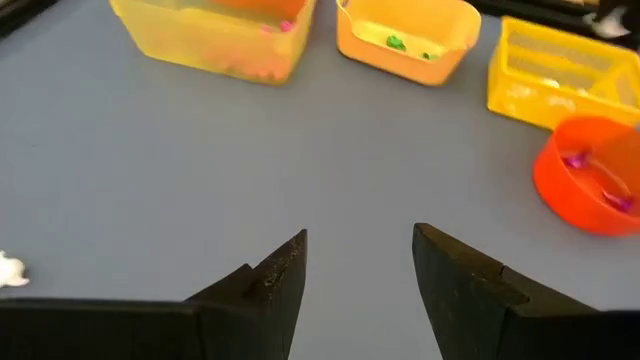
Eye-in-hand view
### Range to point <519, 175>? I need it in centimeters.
31.7 centimeters

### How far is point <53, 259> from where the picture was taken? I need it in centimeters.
22.4 centimeters

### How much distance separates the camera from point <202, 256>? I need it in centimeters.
23.8 centimeters

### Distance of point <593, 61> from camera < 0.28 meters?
No

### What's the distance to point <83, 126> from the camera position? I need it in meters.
0.289 meters

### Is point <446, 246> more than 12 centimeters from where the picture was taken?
No

